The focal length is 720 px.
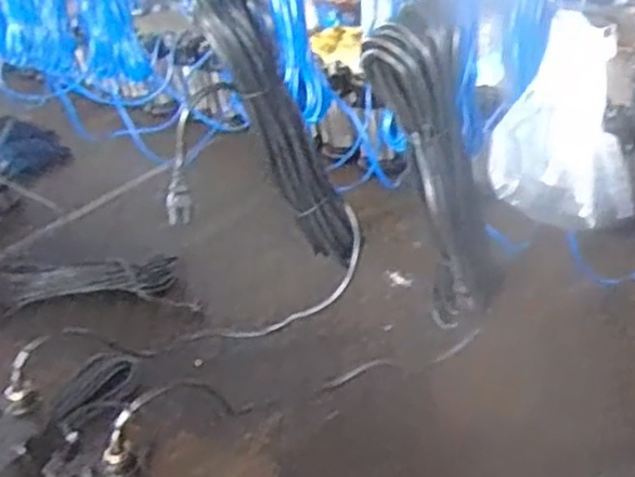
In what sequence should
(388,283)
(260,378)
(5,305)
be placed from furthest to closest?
(5,305) → (388,283) → (260,378)

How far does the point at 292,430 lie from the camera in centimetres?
111.9

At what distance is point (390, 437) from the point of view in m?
1.044

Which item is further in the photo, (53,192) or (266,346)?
(53,192)

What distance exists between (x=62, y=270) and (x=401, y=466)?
77.1 cm

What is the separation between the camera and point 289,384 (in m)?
1.166

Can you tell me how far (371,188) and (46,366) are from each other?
68.7 centimetres

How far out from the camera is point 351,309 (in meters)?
1.277

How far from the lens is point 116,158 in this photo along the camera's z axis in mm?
1777

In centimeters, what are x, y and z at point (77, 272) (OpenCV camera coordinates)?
(-43.4, 5.8, 144.6)

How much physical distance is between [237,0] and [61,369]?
72.3 cm

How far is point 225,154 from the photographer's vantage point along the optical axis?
62.19 inches

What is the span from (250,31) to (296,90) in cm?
51.8

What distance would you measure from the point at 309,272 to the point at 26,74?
1261 millimetres

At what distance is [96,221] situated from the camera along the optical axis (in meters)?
1.697

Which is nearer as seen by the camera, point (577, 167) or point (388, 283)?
point (577, 167)

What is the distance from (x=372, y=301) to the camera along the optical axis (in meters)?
1.299

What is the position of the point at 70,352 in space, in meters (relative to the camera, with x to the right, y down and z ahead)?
(-0.372, 0.172, 1.223)

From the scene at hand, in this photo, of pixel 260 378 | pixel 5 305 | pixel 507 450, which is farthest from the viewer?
pixel 5 305

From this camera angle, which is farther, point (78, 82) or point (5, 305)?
point (78, 82)

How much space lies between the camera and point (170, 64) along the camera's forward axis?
1.957 m

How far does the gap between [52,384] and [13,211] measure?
769 millimetres

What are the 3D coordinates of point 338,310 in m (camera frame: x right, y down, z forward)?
(0.040, 0.121, 1.265)
